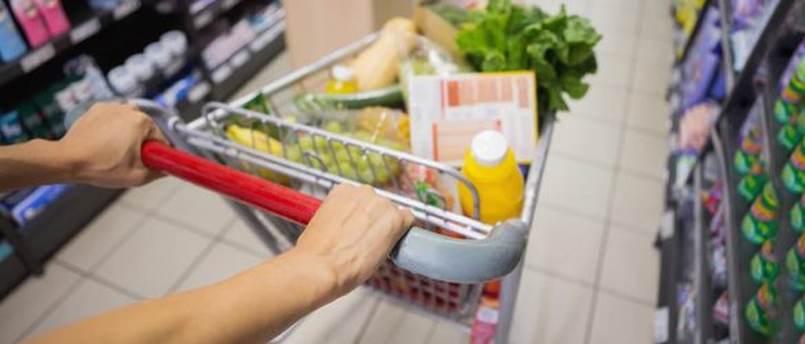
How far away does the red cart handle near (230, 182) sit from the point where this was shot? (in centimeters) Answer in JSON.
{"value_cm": 76.9}
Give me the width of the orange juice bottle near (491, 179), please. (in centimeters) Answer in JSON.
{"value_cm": 8.9}
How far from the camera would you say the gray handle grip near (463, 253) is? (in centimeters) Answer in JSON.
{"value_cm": 66.7}
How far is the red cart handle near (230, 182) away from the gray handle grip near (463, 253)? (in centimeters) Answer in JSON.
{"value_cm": 30.1}
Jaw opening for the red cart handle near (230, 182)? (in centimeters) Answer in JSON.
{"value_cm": 3.2}
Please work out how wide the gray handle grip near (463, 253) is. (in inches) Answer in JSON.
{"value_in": 1.8}
